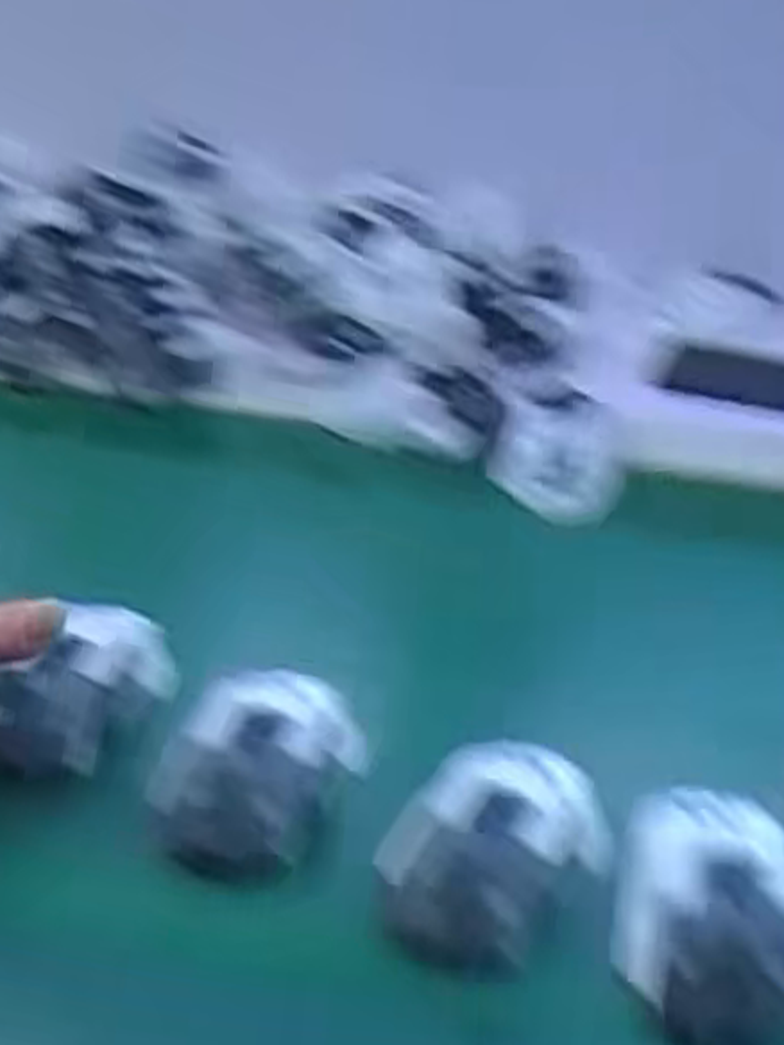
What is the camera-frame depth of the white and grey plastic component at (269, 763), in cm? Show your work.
Edges: (149, 777), (363, 776)
Real span across the line of sight ≈ 9.1 cm
Span in pixels = √((363 - 149)² + (777 - 776)²) = 214 px
Focal length ≈ 1280 px
Distance = focal length · real span / span in pixels = 1280 · 9.1 / 214 = 54.4 cm
